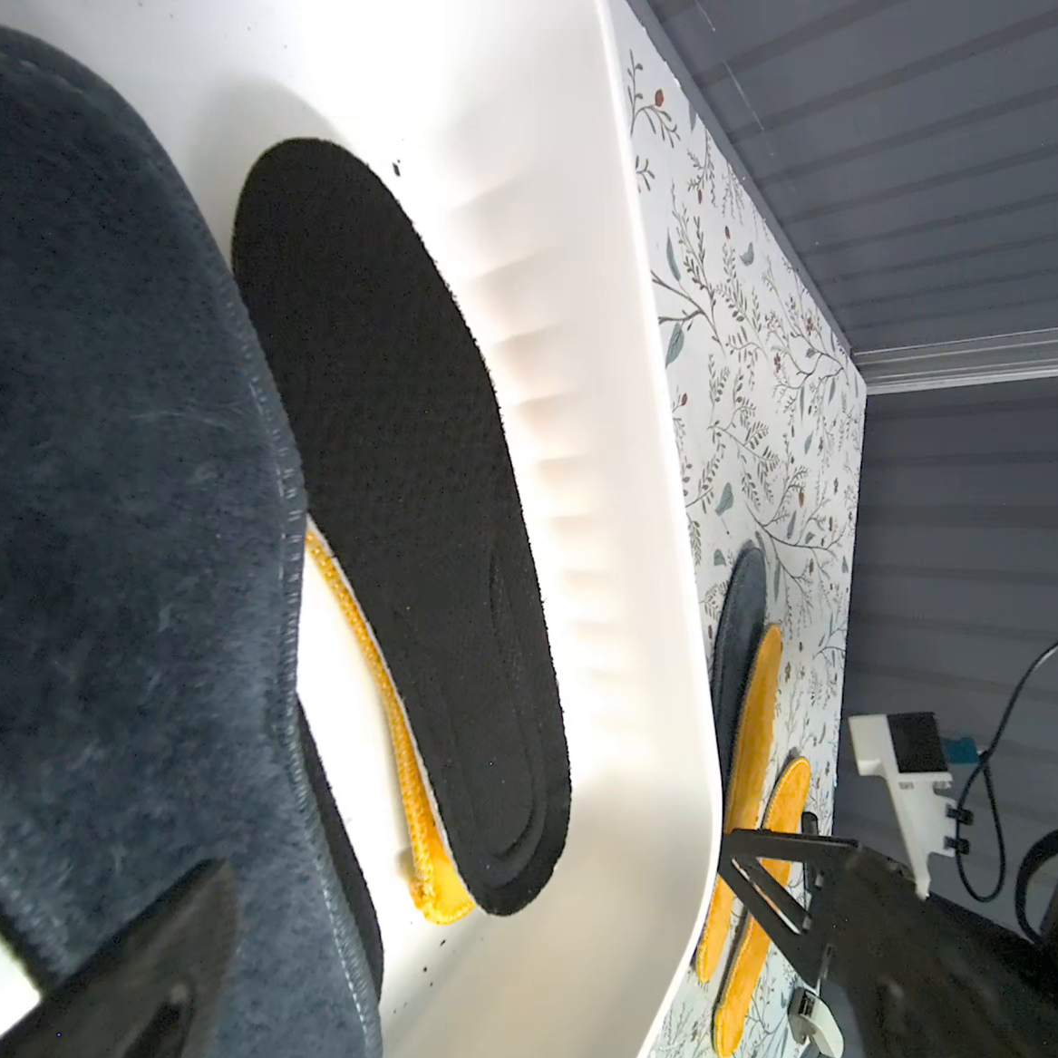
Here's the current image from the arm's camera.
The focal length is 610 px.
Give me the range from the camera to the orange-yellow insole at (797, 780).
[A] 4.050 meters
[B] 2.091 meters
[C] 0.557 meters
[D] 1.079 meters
C
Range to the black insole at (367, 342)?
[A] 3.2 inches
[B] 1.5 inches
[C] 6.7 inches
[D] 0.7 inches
C
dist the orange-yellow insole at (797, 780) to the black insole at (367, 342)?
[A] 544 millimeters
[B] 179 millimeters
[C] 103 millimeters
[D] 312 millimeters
A
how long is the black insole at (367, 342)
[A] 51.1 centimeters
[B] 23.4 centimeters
B
